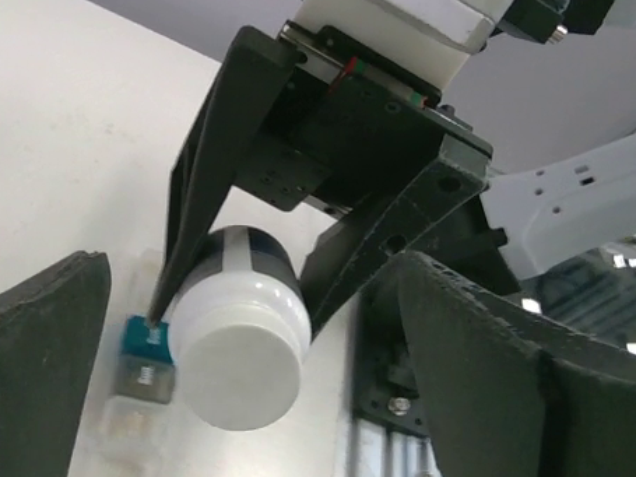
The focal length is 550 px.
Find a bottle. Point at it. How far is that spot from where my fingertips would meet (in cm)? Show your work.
Where the fingertips would meet: pixel (251, 263), depth ≈ 14.9 cm
Bottle: pixel (239, 323), depth ≈ 16.6 cm
Forward = object depth - fingertip depth = 16.6 - 14.9 = 1.7 cm
Right of the fingertips ≈ -0.3 cm
Down from the fingertips ≈ 2.0 cm
Total distance = sqrt(forward^2 + right^2 + down^2) = sqrt(1.7^2 + (-0.3)^2 + 2.0^2) = 2.6 cm
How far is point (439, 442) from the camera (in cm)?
11.5
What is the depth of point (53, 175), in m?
0.449
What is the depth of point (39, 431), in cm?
10.5
